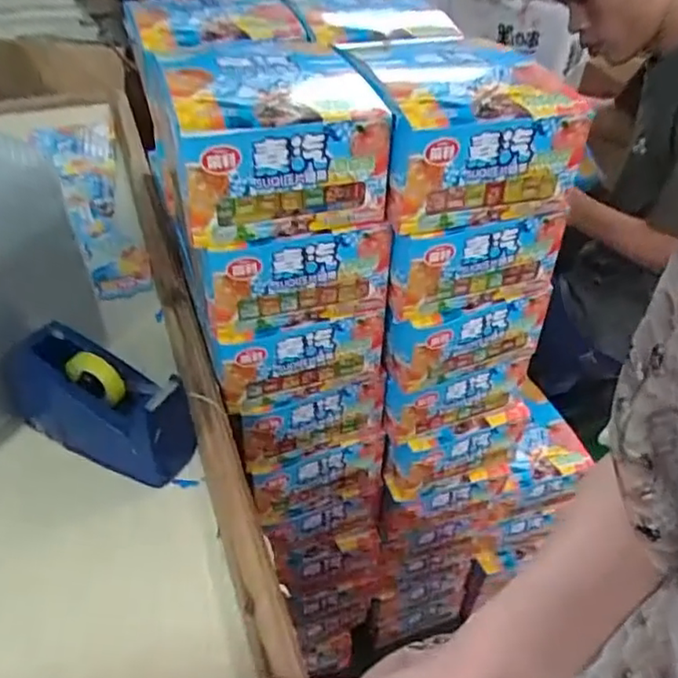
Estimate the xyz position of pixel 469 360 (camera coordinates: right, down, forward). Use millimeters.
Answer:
(128, 21, 613)

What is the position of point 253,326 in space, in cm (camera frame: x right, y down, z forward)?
(-7.2, -1.0, 52.4)

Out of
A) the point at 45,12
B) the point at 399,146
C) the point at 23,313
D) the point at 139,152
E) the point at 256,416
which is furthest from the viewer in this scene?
the point at 45,12

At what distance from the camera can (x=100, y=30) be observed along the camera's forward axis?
2073 mm

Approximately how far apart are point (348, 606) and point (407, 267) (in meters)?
0.544

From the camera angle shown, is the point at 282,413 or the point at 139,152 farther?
the point at 139,152

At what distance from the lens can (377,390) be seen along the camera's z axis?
0.632 metres

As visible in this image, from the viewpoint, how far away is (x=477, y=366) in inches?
24.63

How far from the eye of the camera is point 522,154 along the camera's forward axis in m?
0.478

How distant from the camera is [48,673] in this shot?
378 millimetres

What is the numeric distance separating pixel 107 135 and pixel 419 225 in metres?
0.616

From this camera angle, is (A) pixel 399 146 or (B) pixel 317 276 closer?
(A) pixel 399 146

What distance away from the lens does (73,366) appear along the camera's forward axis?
1.514 ft

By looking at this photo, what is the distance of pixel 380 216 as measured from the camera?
0.497m

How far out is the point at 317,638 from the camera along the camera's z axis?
2.910 feet

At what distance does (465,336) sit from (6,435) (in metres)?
0.404

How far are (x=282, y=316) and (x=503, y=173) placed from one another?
211mm

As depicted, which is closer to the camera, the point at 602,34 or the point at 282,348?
the point at 282,348

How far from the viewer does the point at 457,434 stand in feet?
2.254

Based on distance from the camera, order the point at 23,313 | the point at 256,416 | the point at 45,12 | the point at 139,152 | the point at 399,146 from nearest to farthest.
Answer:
the point at 399,146, the point at 23,313, the point at 256,416, the point at 139,152, the point at 45,12

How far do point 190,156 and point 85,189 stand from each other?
43.0cm

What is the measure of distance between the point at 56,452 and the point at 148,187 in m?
0.418

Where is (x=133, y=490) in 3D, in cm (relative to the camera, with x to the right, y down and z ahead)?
(-15.7, 11.5, 47.6)
